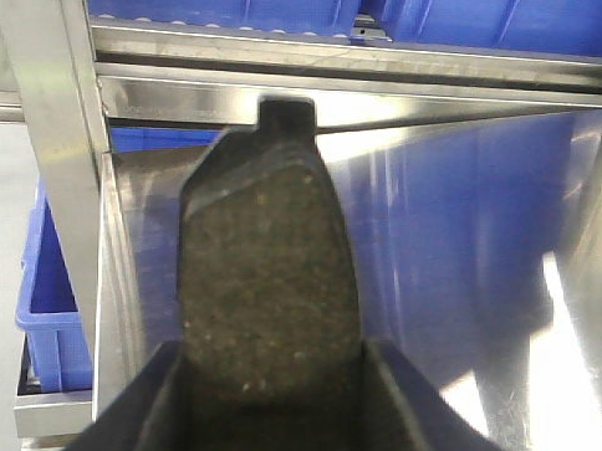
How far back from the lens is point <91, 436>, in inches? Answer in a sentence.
Looking through the camera, point <91, 436> is about 3.3 in away.
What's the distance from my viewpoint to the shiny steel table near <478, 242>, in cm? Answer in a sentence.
From where the picture was taken, the shiny steel table near <478, 242> is about 47.6 cm away.
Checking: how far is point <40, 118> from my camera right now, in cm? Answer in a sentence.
Relative to the camera, point <40, 118> sits at a depth of 51.1 cm.
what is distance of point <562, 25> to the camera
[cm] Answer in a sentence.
In this image, the depth of point <562, 25> is roughly 69.4 cm.
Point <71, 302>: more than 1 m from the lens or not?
no
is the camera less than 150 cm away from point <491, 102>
yes
